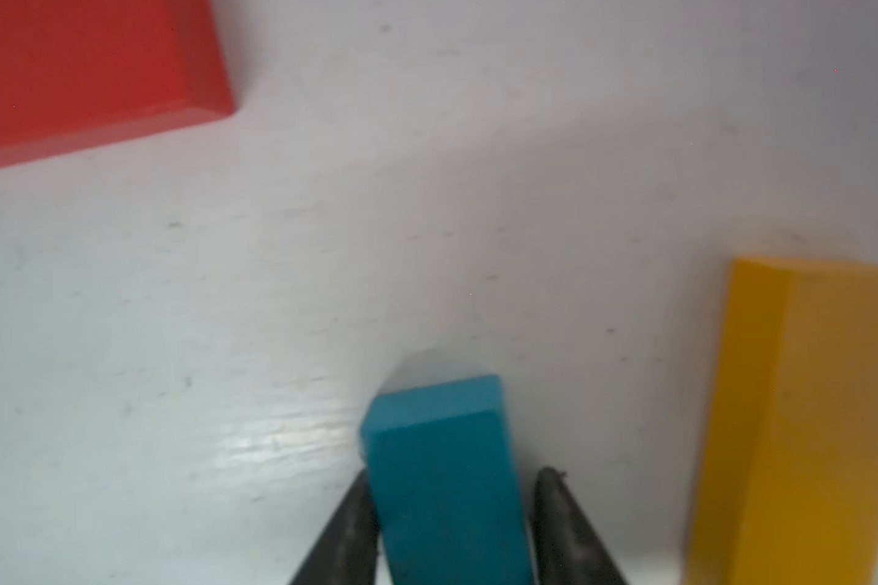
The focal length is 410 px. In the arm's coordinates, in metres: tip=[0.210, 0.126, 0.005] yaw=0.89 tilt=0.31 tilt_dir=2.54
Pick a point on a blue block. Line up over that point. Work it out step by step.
Blue block: pixel (444, 488)
Where the gripper would land: (468, 496)
Gap right in the image ≈ -0.006 m
Gap up in the image ≈ 0.013 m
Image right, in the arm's axes = (cos(yaw), sin(yaw)) = (cos(0.89), sin(0.89)) = (0.629, 0.777)
Image up, in the arm's axes = (-sin(yaw), cos(yaw)) = (-0.777, 0.629)
Move = gap right × image right + gap up × image up = -0.006 × (0.629, 0.777) + 0.013 × (-0.777, 0.629) = (-0.014, 0.004) m
Goal = tip + move = (0.210, 0.126) + (-0.014, 0.004) = (0.196, 0.130) m
Length of the move = √((-0.014)² + 0.004²) = 0.015 m
Lined up before the move (within 0.02 m)? 0.015 < 0.02, so yes
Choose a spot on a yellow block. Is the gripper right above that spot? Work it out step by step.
Yellow block: pixel (826, 324)
Where the gripper would land: (468, 496)
Gap right in the image ≈ 0.061 m
Gap up in the image ≈ 0.043 m
Image right, in the arm's axes = (cos(yaw), sin(yaw)) = (cos(0.89), sin(0.89)) = (0.629, 0.777)
Image up, in the arm's axes = (-sin(yaw), cos(yaw)) = (-0.777, 0.629)
Move = gap right × image right + gap up × image up = 0.061 × (0.629, 0.777) + 0.043 × (-0.777, 0.629) = (0.005, 0.074) m
Goal = tip + move = (0.210, 0.126) + (0.005, 0.074) = (0.215, 0.200) m
Length of the move = √(0.005² + 0.074²) = 0.074 m
Lined up (within 0.02 m)? 0.074 ≥ 0.02, so no
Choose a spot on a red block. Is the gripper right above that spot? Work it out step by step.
Red block: pixel (42, 47)
Where the gripper would land: (468, 496)
Gap right in the image ≈ -0.076 m
Gap up in the image ≈ 0.086 m
Image right, in the arm's axes = (cos(yaw), sin(yaw)) = (cos(0.89), sin(0.89)) = (0.629, 0.777)
Image up, in the arm's axes = (-sin(yaw), cos(yaw)) = (-0.777, 0.629)
Move = gap right × image right + gap up × image up = -0.076 × (0.629, 0.777) + 0.086 × (-0.777, 0.629) = (-0.115, -0.005) m
Goal = tip + move = (0.210, 0.126) + (-0.115, -0.005) = (0.095, 0.121) m
Length of the move = √((-0.115)² + (-0.005)²) = 0.115 m
Lined up (within 0.02 m)? 0.115 ≥ 0.02, so no
